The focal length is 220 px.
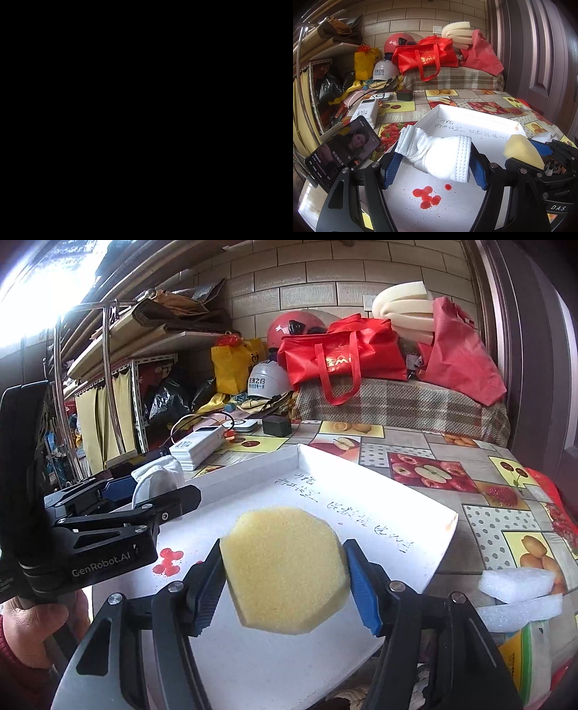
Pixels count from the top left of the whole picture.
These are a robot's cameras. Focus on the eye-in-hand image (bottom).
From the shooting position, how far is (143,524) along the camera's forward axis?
0.107 metres

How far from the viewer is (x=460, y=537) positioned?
19.4 cm

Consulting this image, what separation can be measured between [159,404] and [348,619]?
1.066 metres

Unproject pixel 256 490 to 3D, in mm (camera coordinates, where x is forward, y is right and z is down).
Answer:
(300, -40, 8)

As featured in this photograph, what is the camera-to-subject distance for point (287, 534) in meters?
0.100

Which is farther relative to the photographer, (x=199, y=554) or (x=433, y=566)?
(x=199, y=554)

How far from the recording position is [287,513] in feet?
0.362

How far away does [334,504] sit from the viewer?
0.867 feet

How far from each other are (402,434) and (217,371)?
2.468 feet

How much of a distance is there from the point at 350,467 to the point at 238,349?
0.785 m

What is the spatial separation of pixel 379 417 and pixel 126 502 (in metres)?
0.672

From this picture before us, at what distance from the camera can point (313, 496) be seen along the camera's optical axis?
0.283 meters

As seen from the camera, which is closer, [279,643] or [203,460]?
[279,643]

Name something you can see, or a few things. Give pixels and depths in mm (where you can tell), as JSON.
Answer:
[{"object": "brick wall", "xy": [325, 273]}, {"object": "white tray", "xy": [361, 471], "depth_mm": 259}]

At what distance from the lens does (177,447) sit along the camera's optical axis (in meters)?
0.378

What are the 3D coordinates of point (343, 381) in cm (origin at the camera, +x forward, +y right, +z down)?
(60.4, 17.1, -31.0)

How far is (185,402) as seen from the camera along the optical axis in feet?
2.828

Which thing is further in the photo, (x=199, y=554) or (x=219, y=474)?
(x=219, y=474)
